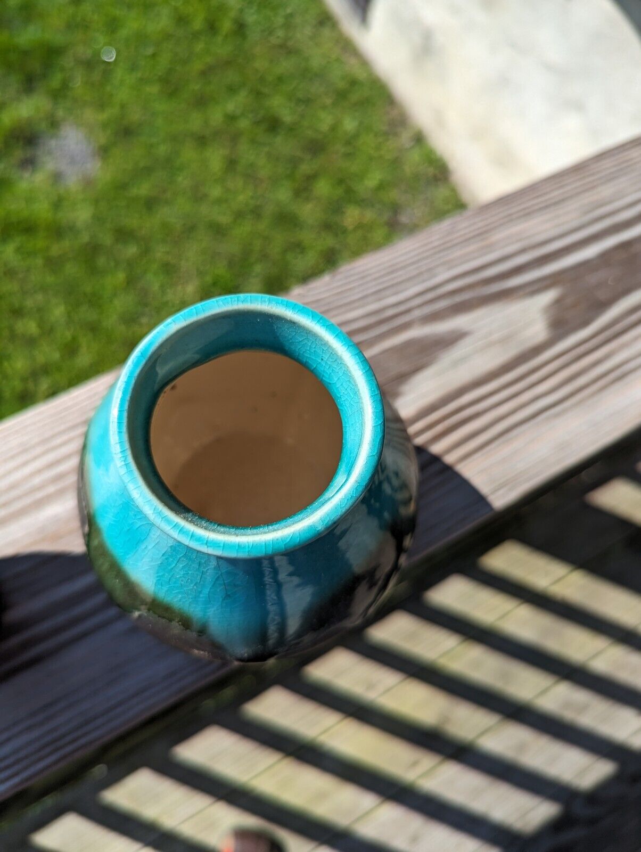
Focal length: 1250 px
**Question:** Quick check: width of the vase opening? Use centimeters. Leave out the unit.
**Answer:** 6.4

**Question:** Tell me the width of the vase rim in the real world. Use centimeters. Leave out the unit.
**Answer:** 8.0

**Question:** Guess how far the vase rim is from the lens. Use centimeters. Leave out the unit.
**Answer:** 38.0

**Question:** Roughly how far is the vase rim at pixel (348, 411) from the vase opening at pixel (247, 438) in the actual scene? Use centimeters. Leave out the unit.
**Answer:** 9.9

